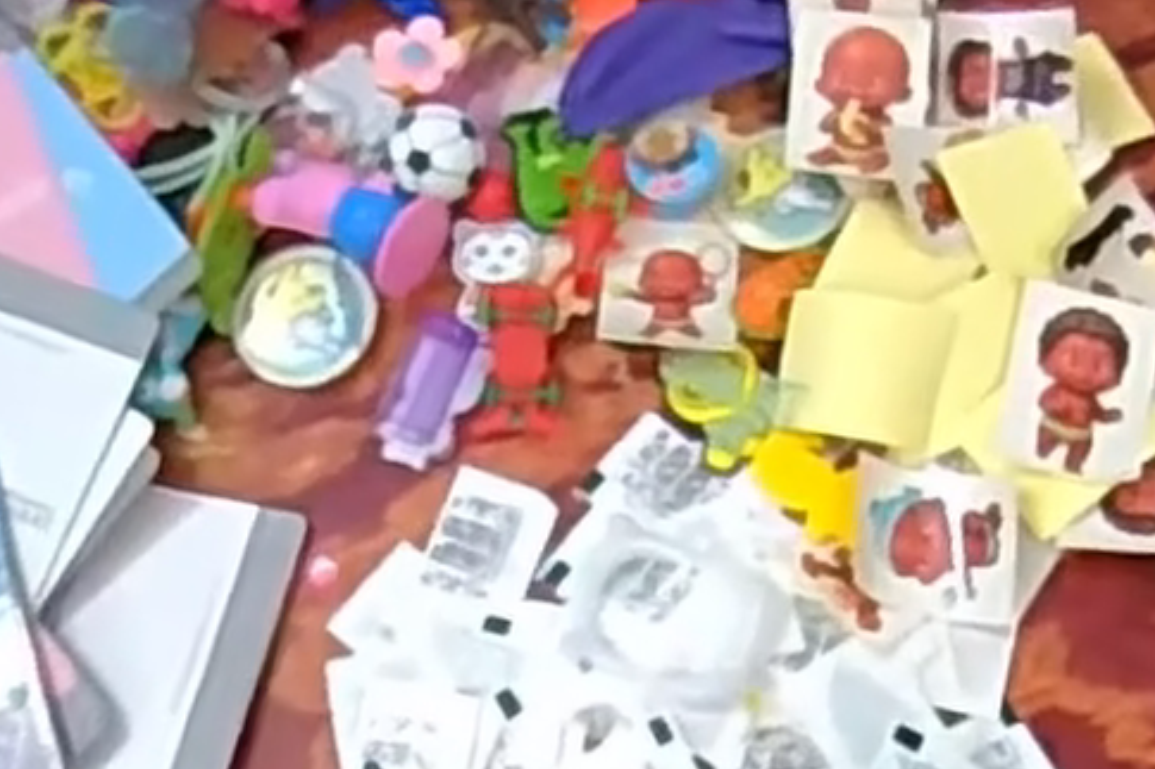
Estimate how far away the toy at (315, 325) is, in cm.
40.7
